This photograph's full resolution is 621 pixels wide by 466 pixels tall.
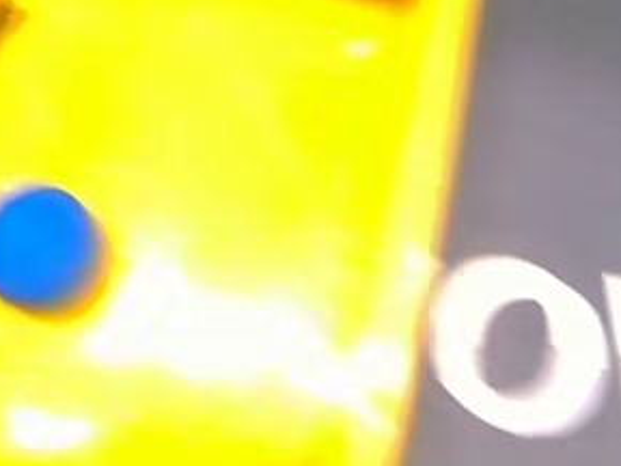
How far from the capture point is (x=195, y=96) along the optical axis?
0.21m

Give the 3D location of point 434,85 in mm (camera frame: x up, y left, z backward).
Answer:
(32, -26, -168)

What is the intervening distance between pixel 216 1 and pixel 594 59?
0.10 meters

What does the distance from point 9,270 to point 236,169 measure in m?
0.07

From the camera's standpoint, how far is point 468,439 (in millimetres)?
198

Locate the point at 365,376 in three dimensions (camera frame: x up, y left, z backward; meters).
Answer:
(-0.029, -0.011, -0.155)

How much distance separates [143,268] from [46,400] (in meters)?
0.04

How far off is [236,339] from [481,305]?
0.211 ft

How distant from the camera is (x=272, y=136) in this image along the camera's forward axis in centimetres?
21.1

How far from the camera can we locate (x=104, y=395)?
194 mm

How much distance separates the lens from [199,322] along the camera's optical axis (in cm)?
20.0

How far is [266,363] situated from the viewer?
198 millimetres

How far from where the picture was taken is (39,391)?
7.62 inches

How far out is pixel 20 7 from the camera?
0.21m

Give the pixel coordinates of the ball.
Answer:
(35, 249)
